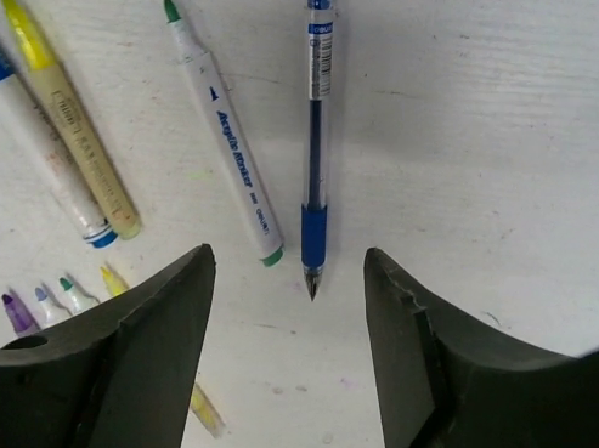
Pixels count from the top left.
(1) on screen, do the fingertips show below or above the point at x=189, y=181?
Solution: below
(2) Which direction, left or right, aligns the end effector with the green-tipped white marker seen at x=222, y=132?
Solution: left
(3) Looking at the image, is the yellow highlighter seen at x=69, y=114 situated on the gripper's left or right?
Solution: left
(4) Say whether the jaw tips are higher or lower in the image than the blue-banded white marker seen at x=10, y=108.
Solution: lower
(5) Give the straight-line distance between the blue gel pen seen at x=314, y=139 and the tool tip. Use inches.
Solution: approximately 2.0 in
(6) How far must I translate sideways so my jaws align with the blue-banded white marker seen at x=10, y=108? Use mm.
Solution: left: 111 mm
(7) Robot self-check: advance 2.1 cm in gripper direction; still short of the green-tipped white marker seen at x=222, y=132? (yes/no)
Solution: yes
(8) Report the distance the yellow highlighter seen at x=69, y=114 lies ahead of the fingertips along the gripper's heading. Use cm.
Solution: approximately 6.3 cm
